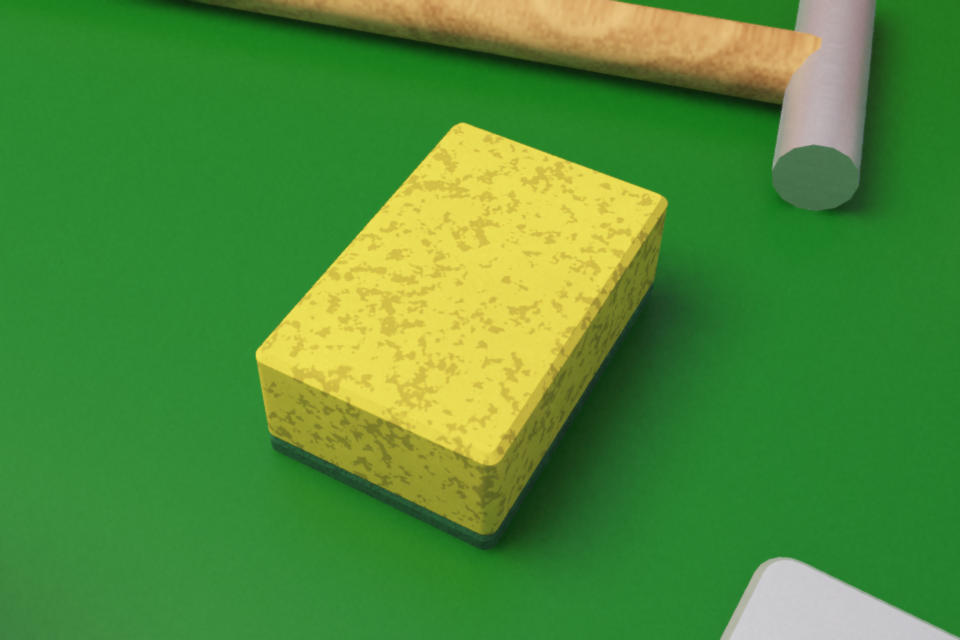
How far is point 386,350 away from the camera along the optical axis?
31.0 centimetres

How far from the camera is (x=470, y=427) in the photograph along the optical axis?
29.5cm

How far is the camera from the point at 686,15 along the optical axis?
1.418ft

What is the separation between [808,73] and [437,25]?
12.9 centimetres

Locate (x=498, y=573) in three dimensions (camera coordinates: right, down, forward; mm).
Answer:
(5, 63, 314)

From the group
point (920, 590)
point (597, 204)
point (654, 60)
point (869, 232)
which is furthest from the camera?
point (654, 60)

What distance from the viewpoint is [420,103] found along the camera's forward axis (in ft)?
1.435

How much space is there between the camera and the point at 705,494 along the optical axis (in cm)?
33.1

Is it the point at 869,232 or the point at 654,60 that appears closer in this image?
the point at 869,232

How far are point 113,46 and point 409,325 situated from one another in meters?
0.208

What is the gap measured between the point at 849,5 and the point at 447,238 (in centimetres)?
19.0

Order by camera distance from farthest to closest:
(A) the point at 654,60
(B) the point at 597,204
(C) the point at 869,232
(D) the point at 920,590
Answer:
(A) the point at 654,60 → (C) the point at 869,232 → (B) the point at 597,204 → (D) the point at 920,590

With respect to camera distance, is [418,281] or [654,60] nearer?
[418,281]

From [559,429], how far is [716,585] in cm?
5.7

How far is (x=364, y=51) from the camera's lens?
45.7 cm

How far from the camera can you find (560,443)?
34.1cm

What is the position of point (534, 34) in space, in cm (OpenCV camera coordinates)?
(1.9, -9.9, 43.6)

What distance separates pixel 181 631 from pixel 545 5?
246mm

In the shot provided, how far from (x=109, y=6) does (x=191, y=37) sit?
0.038 metres

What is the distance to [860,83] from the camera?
1.356 ft

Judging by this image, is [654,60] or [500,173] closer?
[500,173]

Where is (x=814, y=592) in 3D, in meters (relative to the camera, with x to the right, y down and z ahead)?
(0.079, 0.065, 0.299)

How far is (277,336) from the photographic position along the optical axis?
0.312 m
